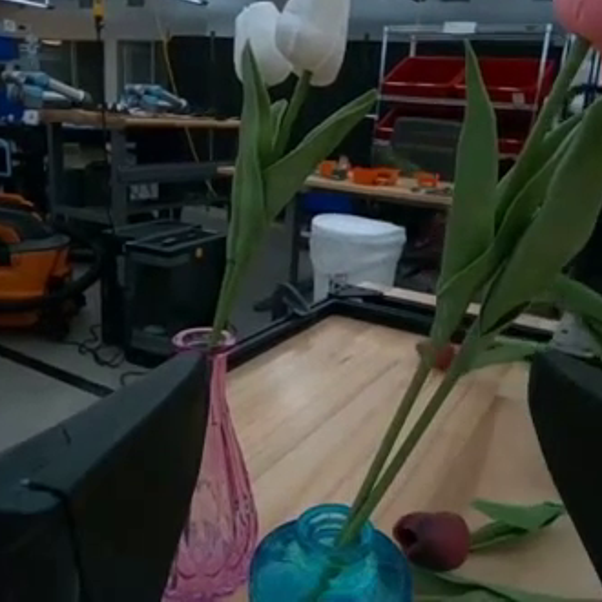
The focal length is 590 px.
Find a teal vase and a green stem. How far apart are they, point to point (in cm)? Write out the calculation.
Teal vase: at (296, 550), depth ≈ 25.8 cm
Green stem: at (305, 75), depth ≈ 24.9 cm
Difference in the image plane ≈ 20.4 cm
Depth difference = 25.8 - 24.9 = 0.9 cm
Total distance = √(difference in the image plane² + depth difference²) = √(20.4² + 0.9²) = 20.4 cm
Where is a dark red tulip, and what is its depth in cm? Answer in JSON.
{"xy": [431, 535], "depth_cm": 35.7}
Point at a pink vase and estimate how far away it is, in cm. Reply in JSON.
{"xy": [212, 568], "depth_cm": 33.4}
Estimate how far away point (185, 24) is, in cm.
509.0
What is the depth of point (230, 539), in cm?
34.2
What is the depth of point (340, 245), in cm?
276.9
